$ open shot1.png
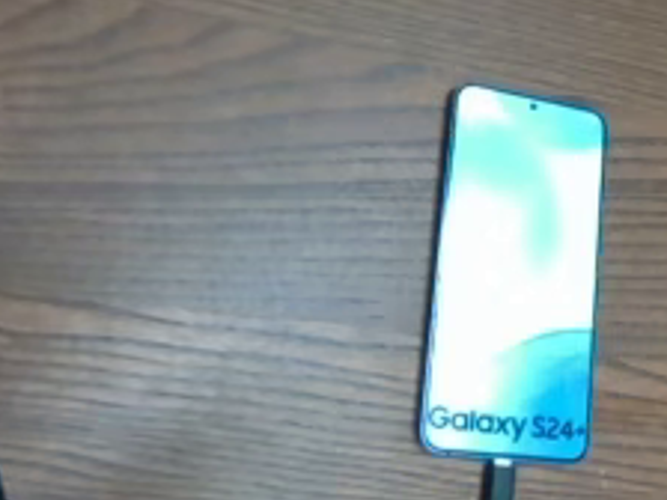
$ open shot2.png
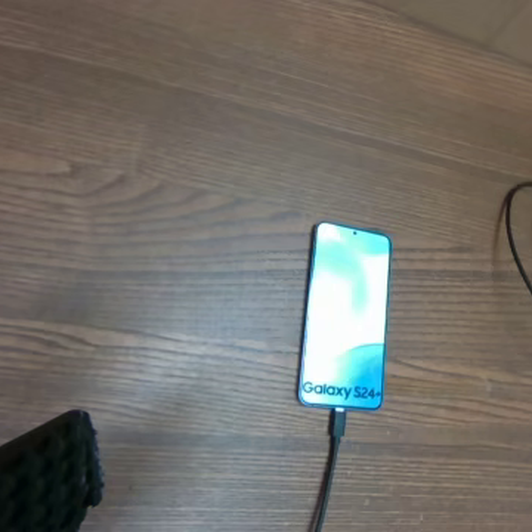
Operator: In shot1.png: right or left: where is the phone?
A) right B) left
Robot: A
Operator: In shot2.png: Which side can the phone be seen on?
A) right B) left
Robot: A
